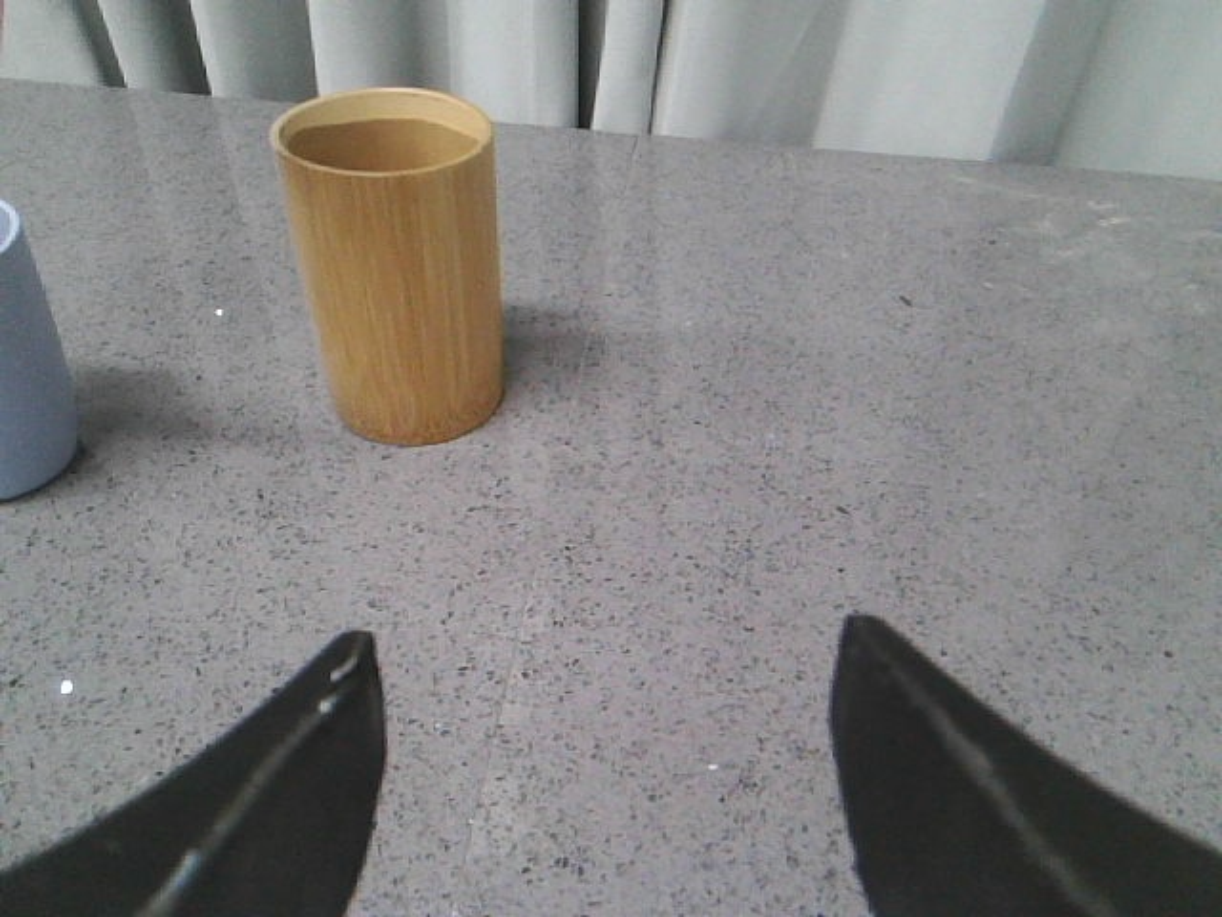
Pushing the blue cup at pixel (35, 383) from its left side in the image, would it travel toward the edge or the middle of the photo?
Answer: the middle
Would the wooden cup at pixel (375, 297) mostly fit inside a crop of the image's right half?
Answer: no
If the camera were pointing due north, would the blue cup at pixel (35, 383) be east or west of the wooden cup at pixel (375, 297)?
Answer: west
